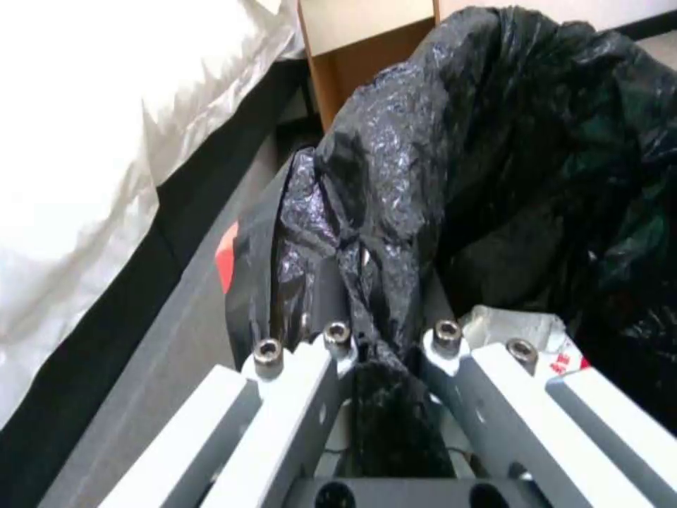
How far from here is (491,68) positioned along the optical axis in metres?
0.149

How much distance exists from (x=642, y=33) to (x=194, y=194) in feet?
4.823

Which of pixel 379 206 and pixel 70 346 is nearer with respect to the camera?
pixel 379 206

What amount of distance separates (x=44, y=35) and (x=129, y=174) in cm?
12.3

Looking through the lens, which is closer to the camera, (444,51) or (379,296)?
(379,296)

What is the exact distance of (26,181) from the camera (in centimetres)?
30.8

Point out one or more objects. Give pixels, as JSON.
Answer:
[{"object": "crinkly black bag", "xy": [452, 162]}]

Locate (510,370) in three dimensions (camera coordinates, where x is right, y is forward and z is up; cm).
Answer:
(3.9, 7.6, -2.0)

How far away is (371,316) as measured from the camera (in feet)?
0.325

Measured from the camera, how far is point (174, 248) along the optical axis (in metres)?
0.559

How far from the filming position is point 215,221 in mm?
679

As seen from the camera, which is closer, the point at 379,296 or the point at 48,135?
the point at 379,296

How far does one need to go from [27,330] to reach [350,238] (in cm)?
35.6

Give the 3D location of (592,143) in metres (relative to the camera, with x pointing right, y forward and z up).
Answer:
(0.131, 0.175, 0.042)

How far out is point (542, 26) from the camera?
0.151 m

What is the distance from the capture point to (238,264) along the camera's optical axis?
138mm

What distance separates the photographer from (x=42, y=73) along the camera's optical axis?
331 mm

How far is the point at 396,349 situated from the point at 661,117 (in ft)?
0.544
